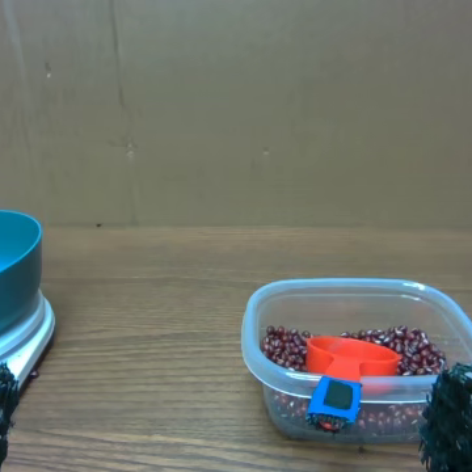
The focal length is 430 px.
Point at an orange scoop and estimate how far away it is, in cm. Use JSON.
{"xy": [353, 366], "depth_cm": 25.9}
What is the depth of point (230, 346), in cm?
39.1
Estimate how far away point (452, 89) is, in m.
0.53
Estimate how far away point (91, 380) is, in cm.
35.6
